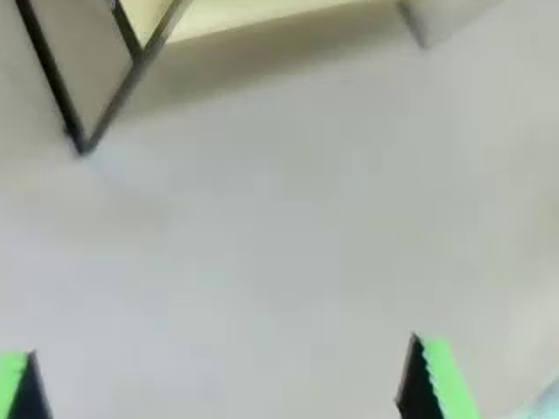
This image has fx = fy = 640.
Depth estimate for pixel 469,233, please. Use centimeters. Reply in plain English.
That's 66.6cm.
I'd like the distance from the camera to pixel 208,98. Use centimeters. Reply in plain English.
The camera is 54.0cm from pixel 208,98.
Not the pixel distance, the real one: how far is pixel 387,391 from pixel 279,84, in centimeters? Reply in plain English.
Looks like 29.7cm.
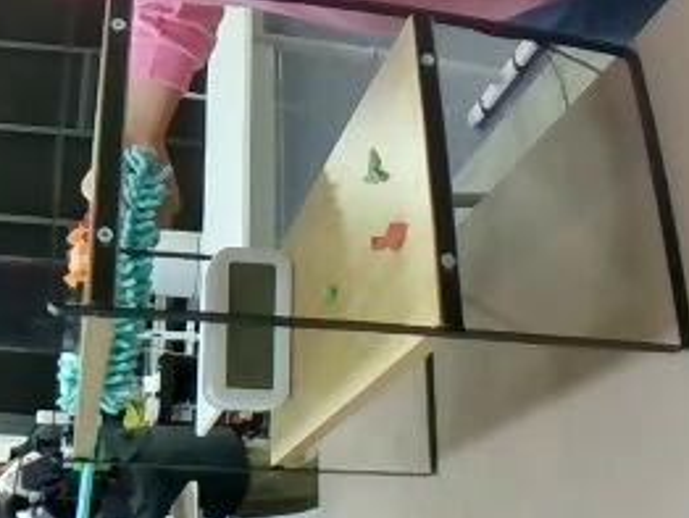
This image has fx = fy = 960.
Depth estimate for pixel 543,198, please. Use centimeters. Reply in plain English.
That's 77.3cm.
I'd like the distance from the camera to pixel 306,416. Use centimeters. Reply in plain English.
The camera is 71.5cm from pixel 306,416.
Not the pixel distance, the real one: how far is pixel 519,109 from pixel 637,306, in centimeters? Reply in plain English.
Looks like 241.0cm.
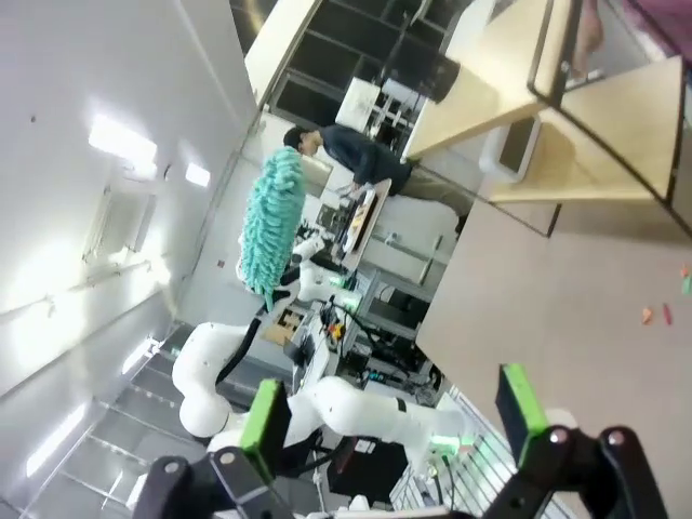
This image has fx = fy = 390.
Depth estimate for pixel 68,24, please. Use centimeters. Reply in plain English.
That's 135.2cm.
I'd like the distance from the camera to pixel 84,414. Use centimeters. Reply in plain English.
The camera is 292.3cm from pixel 84,414.
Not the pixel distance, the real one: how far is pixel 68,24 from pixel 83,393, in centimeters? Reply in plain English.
Looks like 300.3cm.
